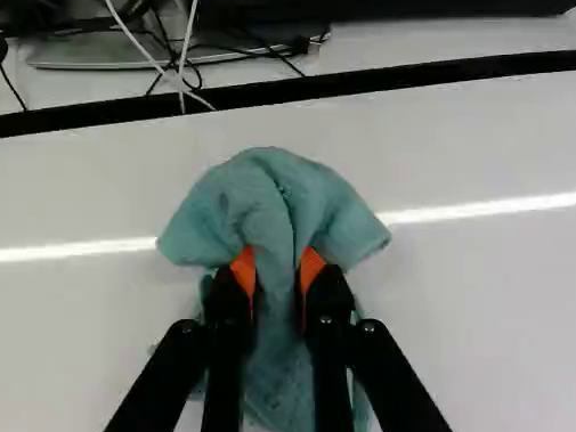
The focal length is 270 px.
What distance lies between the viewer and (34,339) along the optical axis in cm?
18.7

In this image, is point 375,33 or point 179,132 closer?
point 179,132

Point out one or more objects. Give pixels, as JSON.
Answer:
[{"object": "green towel", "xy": [283, 184]}]

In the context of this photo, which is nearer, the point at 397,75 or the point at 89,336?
the point at 89,336

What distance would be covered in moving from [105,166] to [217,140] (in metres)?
0.105

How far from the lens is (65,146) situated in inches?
9.85

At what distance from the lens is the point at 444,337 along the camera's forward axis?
197 millimetres

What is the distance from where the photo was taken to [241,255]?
0.141 m

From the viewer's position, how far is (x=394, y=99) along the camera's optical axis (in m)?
0.279

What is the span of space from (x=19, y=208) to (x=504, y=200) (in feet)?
1.376

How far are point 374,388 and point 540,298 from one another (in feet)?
0.597

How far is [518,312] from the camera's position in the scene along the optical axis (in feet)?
0.671

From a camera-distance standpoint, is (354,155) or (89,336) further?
(354,155)

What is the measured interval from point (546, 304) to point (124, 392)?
30.6cm

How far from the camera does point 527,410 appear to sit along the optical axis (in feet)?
0.595

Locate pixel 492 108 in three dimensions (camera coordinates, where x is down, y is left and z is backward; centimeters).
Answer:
(-10.7, -20.3, -27.6)

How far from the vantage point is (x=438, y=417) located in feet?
0.299

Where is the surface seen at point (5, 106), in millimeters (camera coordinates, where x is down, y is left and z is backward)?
(-115, 296, -262)
